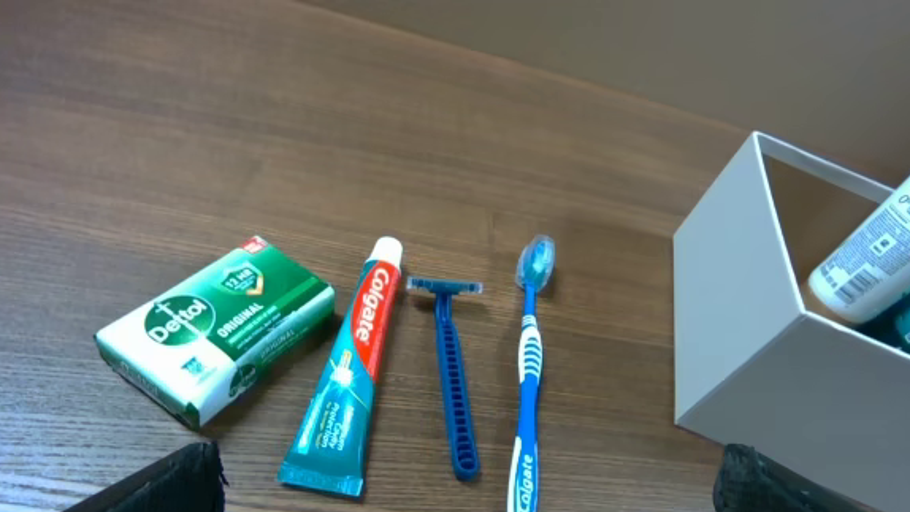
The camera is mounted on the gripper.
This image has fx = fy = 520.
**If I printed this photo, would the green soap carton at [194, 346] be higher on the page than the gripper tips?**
Yes.

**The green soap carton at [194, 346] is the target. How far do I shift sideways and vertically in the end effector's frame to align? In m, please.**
0.116 meters to the left, 0.044 meters down.

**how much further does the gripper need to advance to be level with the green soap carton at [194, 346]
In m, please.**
0.110 meters.

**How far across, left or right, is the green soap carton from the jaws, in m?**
0.116 meters to the left.

